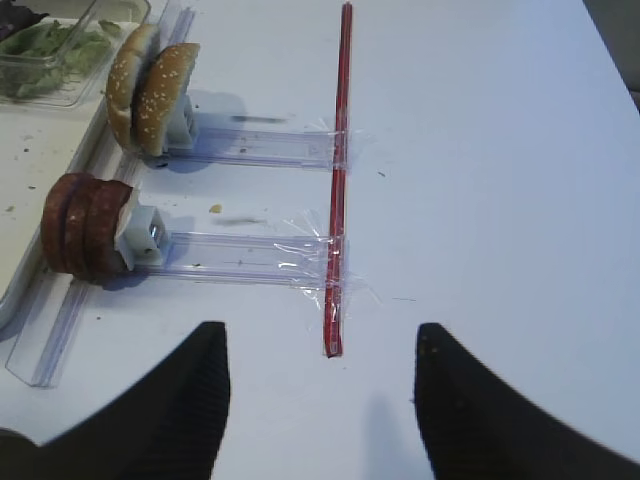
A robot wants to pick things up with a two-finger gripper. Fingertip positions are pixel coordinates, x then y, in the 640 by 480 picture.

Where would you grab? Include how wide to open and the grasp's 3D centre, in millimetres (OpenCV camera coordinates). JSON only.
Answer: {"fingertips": [[27, 268], [172, 203]], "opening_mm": 90, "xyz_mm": [-136, 6, 305]}

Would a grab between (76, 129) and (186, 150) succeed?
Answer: No

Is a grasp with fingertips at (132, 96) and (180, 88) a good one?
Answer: No

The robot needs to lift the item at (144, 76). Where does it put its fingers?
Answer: [[99, 112], [214, 65]]

